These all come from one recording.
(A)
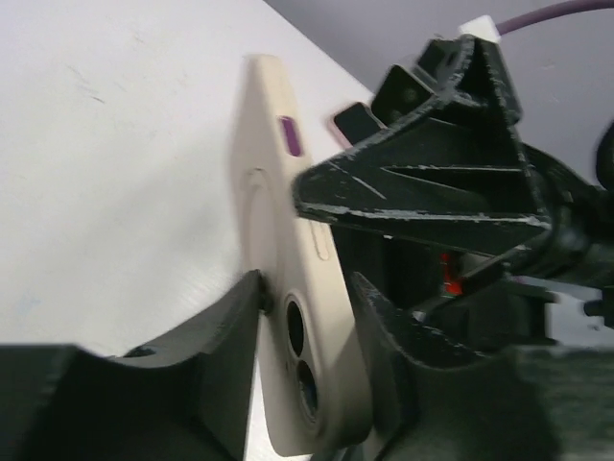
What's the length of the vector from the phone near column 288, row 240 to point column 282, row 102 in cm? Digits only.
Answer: 5.3
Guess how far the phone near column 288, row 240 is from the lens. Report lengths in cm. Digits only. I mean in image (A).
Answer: 12.7
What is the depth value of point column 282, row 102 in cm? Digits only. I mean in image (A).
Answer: 14.0
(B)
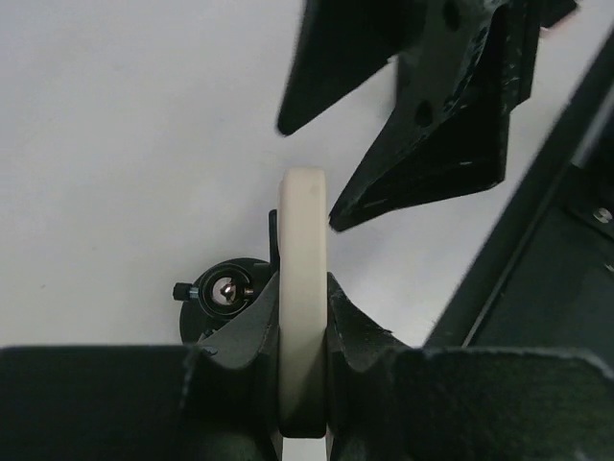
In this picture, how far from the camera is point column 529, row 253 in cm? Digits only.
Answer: 38.4
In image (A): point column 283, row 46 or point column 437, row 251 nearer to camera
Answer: point column 437, row 251
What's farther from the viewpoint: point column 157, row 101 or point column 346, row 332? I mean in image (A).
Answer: point column 157, row 101
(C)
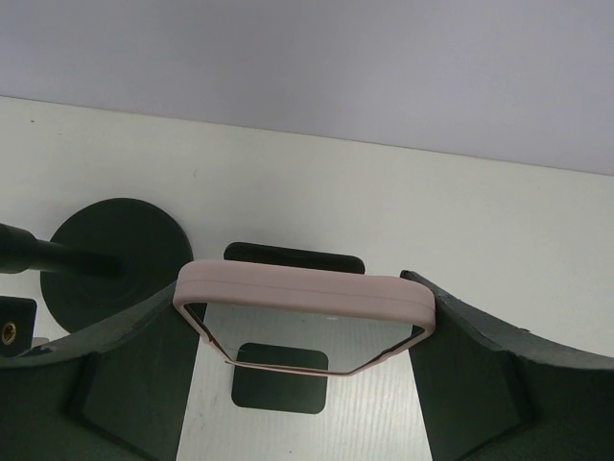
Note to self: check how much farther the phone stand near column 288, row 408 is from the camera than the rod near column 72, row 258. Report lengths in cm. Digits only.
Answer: 5.8
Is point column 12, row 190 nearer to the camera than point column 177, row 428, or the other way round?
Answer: point column 177, row 428
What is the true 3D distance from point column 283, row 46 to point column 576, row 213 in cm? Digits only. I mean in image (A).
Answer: 47.4
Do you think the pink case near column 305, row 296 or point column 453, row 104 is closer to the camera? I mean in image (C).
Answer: pink case near column 305, row 296
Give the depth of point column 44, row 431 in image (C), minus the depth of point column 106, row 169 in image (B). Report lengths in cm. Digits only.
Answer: -32.2
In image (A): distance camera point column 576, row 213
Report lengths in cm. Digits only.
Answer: 18.6
